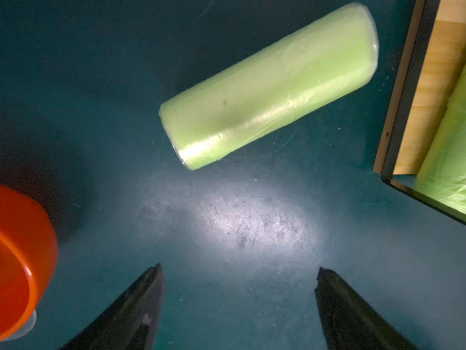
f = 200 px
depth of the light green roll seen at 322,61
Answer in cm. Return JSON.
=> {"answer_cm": 11.8}
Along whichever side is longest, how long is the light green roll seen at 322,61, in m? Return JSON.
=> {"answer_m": 0.138}
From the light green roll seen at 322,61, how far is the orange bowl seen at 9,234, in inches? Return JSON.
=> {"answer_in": 8.1}
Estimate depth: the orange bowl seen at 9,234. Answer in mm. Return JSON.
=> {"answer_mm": 112}
